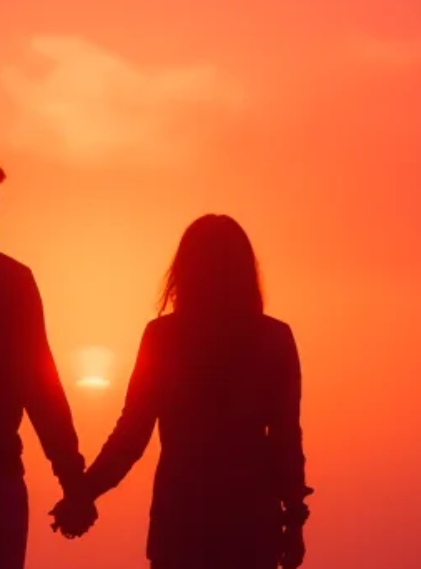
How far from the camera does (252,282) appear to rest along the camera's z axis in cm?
757

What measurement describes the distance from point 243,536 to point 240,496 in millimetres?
209

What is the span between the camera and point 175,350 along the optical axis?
756 cm

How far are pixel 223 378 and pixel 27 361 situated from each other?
1019 mm

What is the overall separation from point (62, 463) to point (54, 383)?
0.51 metres

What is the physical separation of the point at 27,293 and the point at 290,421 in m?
1.53

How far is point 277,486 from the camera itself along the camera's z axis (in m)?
7.53

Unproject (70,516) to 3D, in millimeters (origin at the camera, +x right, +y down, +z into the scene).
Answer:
(-772, 1286, 7899)

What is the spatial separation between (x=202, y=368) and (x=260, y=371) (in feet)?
0.99

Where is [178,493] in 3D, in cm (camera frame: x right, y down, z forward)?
(-16, 107, 734)

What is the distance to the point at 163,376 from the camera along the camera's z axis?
757 centimetres

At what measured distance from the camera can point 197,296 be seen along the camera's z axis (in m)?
7.54

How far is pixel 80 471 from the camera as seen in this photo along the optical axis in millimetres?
7843

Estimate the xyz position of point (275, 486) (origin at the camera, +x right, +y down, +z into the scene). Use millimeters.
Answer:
(339, 1057, 7523)

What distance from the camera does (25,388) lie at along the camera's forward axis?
7.41 meters

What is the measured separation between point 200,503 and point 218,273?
3.91ft

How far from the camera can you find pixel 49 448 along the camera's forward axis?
767 cm

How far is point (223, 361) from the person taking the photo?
7.45 metres
